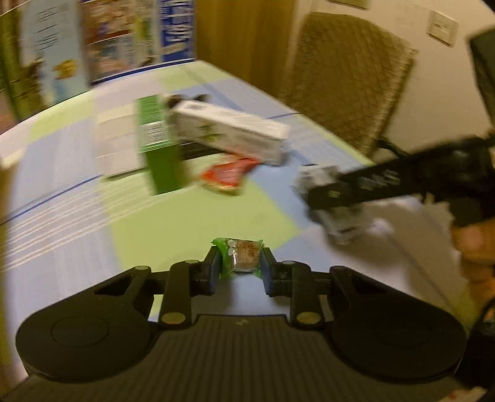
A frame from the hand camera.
To tow the green carton at (158, 147) closer to the centre of the photo, which side of it should the rope be tied to, right or left?
Answer:
right
If this photo were printed as a transparency, would the green carton at (158, 147) appear on the right or left when viewed face-up?
Answer:
left
